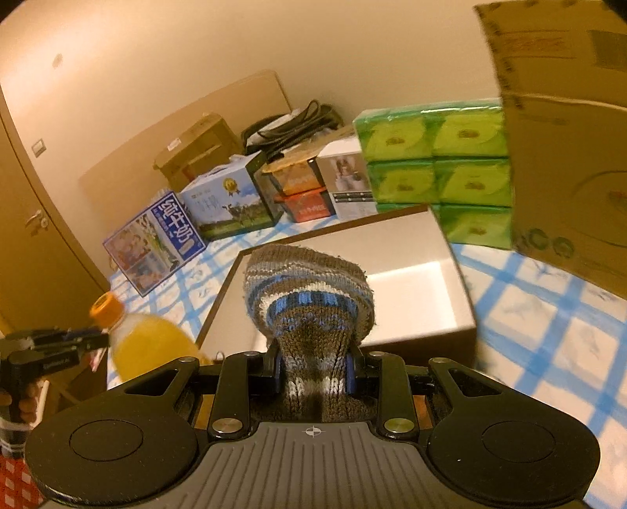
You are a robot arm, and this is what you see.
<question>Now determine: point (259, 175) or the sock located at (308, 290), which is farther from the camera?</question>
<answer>point (259, 175)</answer>
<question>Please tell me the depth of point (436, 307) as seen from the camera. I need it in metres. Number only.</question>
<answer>0.41</answer>
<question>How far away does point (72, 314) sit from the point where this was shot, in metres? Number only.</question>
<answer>1.41</answer>
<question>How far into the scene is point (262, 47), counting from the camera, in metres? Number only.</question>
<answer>1.42</answer>
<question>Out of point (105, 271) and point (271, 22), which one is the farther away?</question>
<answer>point (105, 271)</answer>
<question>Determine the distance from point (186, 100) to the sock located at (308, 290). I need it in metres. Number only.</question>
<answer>1.76</answer>
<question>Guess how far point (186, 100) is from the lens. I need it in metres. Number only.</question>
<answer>1.37</answer>
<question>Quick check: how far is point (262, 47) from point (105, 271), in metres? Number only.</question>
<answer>1.70</answer>
